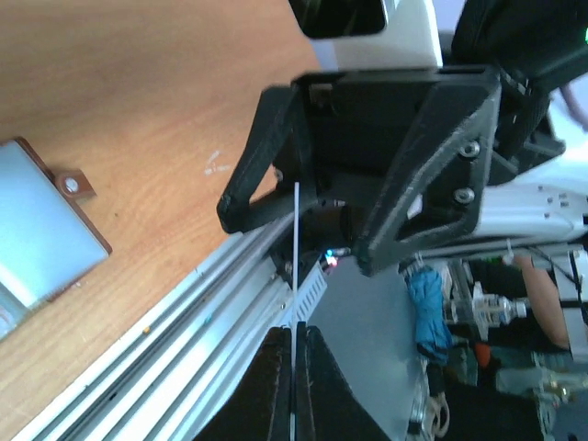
Operator: What depth would a depth sensor at the camera report for the point at (563, 164)?
A. 187 millimetres
B. 86 millimetres
C. 276 millimetres
D. 126 millimetres
Robot: C
Operator: Judge whether the point at (495, 418) lies more than 3000 millimetres away from the camera.
A. Yes
B. No
Robot: B
Operator: Does the point at (569, 421) sit beyond the 1000 millimetres mark from the camera?
A. Yes
B. No
Robot: A
